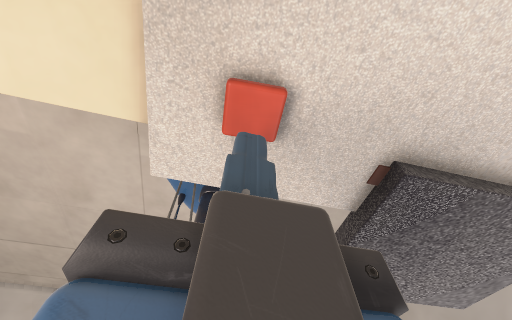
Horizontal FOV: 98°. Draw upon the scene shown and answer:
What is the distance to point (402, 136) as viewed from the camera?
0.682ft

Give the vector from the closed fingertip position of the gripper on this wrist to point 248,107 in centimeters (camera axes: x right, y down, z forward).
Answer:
(0.0, -3.4, 1.8)

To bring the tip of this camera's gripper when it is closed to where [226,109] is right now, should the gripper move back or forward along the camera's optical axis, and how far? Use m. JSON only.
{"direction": "forward", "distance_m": 0.020}

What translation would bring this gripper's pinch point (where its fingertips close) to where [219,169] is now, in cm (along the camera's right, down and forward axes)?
(-3.2, 1.7, 7.4)

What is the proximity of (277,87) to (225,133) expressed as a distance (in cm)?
5.7

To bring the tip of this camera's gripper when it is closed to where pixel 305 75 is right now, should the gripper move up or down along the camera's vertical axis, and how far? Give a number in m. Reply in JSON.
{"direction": "up", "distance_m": 0.060}

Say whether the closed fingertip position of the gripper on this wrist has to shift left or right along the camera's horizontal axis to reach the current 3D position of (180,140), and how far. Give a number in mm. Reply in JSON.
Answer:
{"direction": "left", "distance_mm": 66}

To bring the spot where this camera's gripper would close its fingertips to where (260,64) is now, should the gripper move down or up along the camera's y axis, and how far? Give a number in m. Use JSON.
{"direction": "up", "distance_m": 0.066}

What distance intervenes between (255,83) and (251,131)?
0.039 m

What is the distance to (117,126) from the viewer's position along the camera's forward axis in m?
1.052

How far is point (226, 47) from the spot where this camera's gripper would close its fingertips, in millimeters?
78

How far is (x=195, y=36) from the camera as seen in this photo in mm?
161

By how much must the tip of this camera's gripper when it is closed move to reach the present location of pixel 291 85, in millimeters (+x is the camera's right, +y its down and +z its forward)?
(35, -53, 23)

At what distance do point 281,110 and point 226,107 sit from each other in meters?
0.044

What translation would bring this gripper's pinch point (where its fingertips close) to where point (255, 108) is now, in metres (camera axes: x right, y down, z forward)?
(0.005, -0.034, 0.019)

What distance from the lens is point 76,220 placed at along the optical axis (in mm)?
1456

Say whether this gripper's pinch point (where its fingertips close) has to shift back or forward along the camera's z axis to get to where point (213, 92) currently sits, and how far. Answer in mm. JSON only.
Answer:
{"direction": "forward", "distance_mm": 26}

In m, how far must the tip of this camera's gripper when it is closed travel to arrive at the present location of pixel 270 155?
0.066

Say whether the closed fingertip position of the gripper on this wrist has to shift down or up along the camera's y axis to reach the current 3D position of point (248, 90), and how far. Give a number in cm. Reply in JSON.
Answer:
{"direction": "up", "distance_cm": 4.5}

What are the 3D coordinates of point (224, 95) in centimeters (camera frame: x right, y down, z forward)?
(-2.6, -5.4, 18.6)
